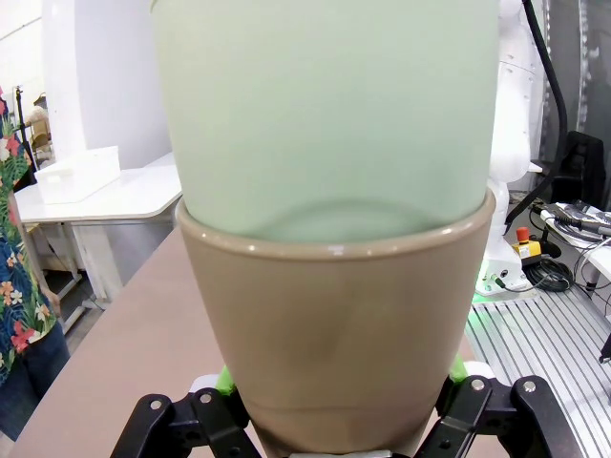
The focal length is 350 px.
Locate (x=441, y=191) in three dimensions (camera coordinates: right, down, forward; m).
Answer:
(0.027, -0.009, 0.065)

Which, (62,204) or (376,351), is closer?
(376,351)

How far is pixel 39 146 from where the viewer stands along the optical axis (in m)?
2.045

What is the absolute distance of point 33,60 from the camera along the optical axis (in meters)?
1.797

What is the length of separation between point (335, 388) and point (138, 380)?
433 millimetres

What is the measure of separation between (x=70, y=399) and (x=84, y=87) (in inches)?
68.12

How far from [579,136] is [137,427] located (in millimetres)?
3093

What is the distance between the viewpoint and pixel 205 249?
0.071 meters

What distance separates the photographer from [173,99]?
0.064m

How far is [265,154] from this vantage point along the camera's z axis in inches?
2.37

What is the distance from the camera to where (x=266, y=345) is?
7.6 centimetres

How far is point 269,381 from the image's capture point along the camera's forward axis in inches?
3.27

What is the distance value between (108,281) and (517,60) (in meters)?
2.274

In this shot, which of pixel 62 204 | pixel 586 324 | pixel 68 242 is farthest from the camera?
pixel 68 242

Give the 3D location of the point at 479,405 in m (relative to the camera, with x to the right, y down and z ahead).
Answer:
(0.049, 0.048, 0.082)

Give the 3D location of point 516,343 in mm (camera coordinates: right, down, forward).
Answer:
(444, 231, 615)

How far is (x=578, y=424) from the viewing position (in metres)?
0.400

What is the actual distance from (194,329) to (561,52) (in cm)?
402.0

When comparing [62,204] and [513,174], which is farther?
[62,204]

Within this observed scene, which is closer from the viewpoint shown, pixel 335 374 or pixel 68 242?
pixel 335 374

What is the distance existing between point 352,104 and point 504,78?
0.712m

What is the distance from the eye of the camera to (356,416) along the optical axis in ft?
0.280

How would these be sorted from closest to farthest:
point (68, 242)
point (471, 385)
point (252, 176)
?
point (252, 176), point (471, 385), point (68, 242)
